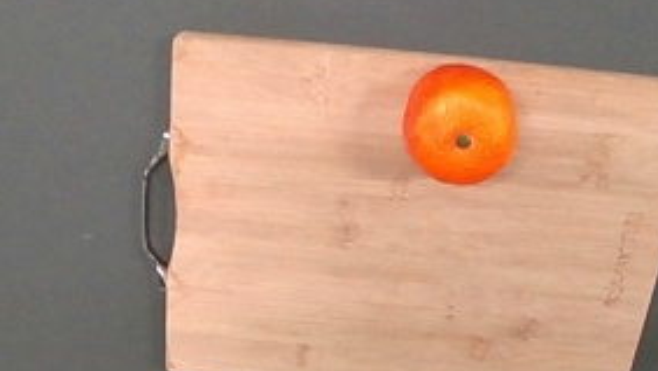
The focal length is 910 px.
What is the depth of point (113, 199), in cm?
61.3
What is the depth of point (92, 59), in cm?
57.2
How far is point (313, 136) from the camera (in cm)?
57.5
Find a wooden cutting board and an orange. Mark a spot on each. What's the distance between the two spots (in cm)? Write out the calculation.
Wooden cutting board: at (330, 267), depth ~ 61.6 cm
Orange: at (460, 110), depth ~ 50.9 cm
Difference across the image ~ 10.8 cm
Depth difference = 61.6 - 50.9 = 10.7 cm
Total distance = sqrt(difference across the image**2 + depth difference**2) = sqrt(10.8**2 + 10.7**2) = 15.2 cm
